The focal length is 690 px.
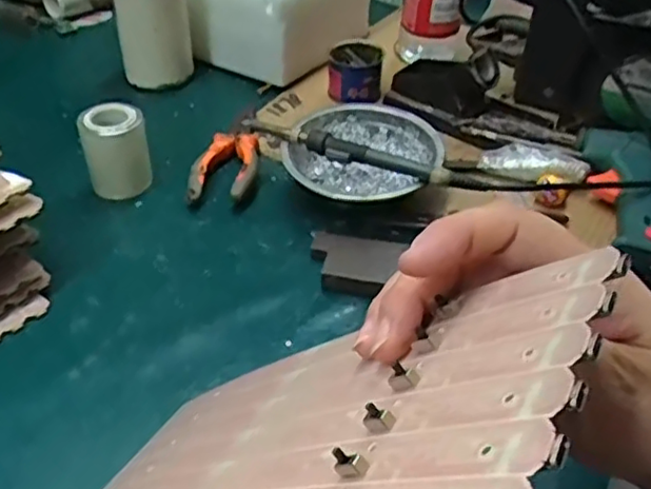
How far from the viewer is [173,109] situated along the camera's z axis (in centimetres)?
66.9

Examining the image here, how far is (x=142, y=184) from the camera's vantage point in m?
0.569

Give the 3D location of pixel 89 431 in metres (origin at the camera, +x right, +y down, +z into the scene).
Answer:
(-0.136, 0.107, 0.398)

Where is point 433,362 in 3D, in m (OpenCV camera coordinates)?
(0.034, 0.037, 0.216)

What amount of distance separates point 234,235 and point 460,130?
0.229 metres

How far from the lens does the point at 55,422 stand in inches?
15.83

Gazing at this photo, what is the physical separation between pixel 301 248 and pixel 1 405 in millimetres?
223

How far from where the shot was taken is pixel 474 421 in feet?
0.580

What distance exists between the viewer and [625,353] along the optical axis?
9.04 inches

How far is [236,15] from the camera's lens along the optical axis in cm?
66.9

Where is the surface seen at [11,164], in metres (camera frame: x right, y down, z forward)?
(-0.266, -0.067, 0.586)

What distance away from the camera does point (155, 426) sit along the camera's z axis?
1.311 feet

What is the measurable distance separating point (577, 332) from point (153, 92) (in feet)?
1.935

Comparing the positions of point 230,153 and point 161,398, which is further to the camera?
point 230,153

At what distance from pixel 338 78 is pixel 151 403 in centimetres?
36.9

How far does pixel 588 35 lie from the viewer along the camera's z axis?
548 millimetres

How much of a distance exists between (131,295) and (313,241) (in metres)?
0.136

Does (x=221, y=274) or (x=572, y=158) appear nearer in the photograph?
(x=221, y=274)

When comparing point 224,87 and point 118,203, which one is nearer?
point 118,203

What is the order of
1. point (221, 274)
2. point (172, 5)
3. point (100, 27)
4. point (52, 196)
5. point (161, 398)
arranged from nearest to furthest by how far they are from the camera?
point (161, 398), point (221, 274), point (52, 196), point (172, 5), point (100, 27)

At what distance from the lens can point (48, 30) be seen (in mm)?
773

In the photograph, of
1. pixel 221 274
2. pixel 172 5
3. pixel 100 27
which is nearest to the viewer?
pixel 221 274

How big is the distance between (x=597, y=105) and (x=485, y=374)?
1.579 feet
